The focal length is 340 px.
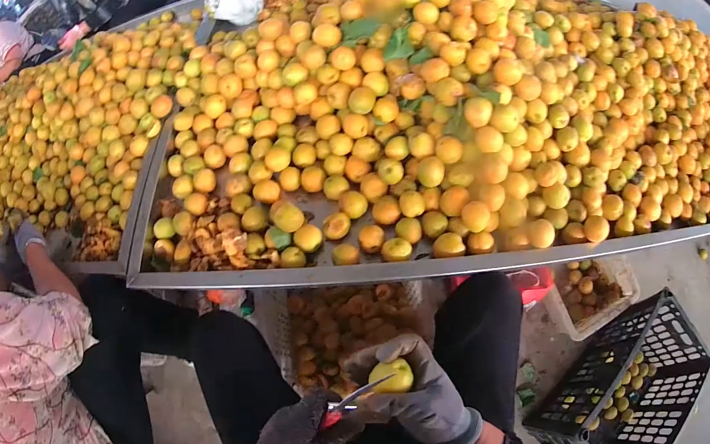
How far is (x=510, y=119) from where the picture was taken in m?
0.489

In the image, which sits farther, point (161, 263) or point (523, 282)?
point (523, 282)

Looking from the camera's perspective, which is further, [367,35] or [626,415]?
[626,415]

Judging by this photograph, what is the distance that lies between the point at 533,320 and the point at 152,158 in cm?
108.4

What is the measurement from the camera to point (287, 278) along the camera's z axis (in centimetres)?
50.8

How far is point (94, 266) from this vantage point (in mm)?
494

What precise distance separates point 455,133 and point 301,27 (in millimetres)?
372

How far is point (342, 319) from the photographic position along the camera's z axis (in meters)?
0.821

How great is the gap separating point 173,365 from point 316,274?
2.292ft

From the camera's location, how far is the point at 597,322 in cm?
76.6

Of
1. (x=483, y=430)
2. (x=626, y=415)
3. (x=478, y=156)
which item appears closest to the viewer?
(x=483, y=430)

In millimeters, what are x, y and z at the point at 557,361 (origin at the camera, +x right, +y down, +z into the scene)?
(588, 409, 813)

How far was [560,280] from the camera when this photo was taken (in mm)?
924

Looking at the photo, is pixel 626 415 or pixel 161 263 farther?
pixel 626 415

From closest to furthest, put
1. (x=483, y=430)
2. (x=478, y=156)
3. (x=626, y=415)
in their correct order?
(x=483, y=430)
(x=478, y=156)
(x=626, y=415)

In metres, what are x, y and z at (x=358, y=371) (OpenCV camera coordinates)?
(0.003, 0.157, 0.335)

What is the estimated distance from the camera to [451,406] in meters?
0.296

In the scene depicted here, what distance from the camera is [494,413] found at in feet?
1.336

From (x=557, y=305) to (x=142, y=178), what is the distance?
105.1 cm

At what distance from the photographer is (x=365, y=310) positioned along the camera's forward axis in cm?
81.7

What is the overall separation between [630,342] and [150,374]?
1.488 metres

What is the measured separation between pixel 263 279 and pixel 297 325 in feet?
1.235

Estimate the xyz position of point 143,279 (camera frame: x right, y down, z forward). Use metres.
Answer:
(-0.367, 0.099, 0.507)
